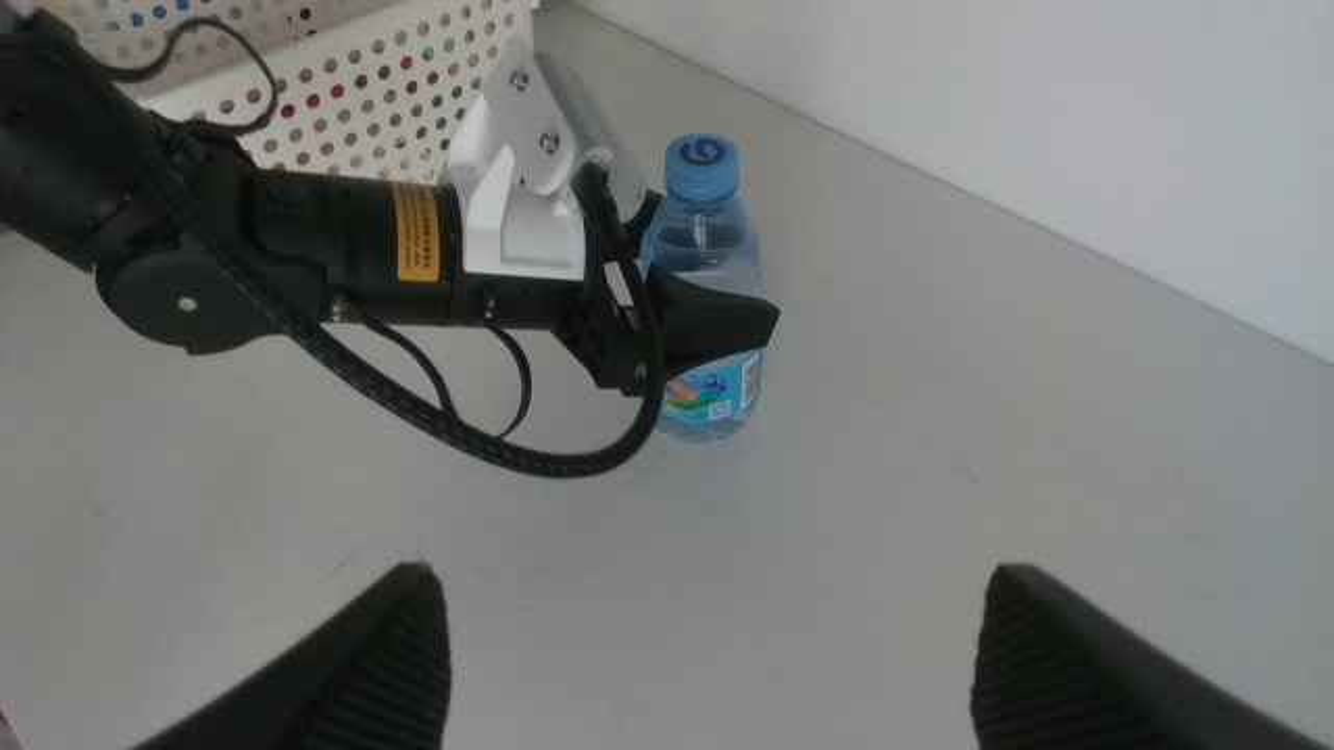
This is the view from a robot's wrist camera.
Input: Wider than 8 cm? I mean the blue cap. Answer yes or no.
Output: no
Input: Q: distance between the bottle seen at (701, 240) and the blue cap seen at (701, 153)?
Output: Approximately 3.8 cm.
